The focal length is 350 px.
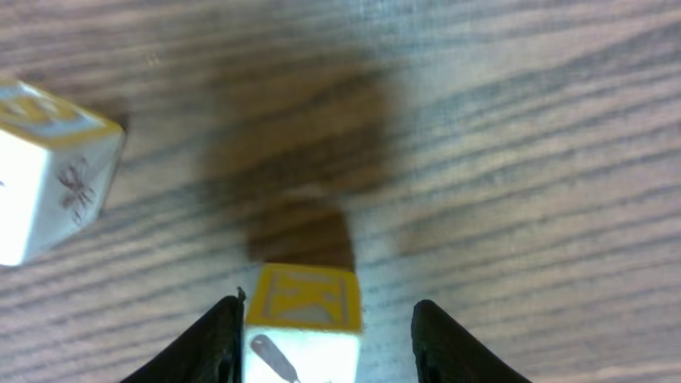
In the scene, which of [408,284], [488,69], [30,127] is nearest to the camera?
[30,127]

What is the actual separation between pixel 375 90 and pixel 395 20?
0.060ft

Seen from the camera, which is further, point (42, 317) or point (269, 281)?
point (42, 317)

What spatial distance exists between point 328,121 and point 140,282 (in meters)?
0.081

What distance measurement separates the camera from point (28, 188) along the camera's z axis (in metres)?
0.071

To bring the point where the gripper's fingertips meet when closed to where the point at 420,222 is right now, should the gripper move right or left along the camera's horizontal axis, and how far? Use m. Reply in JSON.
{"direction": "right", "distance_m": 0.026}

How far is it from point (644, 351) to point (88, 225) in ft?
0.650

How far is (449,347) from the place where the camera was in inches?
2.66

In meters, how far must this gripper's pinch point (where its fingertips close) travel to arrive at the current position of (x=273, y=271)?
0.022

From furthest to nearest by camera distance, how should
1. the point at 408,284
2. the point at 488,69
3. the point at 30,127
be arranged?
the point at 408,284
the point at 488,69
the point at 30,127

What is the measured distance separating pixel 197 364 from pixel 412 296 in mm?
74

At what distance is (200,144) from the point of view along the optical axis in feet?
0.324

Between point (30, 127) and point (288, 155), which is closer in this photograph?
point (30, 127)

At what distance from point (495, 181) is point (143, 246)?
0.111m

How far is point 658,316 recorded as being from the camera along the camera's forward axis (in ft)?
0.401

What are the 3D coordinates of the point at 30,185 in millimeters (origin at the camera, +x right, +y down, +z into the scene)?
(-63, -1, 70)

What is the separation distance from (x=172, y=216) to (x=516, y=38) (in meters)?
0.111

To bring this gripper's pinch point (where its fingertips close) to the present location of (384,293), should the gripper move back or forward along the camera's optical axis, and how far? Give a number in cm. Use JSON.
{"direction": "forward", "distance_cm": 2.1}

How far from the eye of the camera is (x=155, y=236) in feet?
0.353

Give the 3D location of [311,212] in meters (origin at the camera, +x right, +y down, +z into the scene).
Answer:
(-0.008, 0.007, 0.106)

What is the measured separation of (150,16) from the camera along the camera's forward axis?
0.289ft

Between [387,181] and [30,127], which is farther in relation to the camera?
[387,181]

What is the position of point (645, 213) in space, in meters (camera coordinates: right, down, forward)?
(0.099, 0.007, 0.109)

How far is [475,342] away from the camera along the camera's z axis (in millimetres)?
69

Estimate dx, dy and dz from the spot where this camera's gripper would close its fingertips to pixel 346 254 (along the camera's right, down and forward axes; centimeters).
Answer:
(0.3, -1.4, 1.7)

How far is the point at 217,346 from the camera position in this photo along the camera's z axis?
0.245ft

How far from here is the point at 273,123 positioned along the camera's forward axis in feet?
0.320
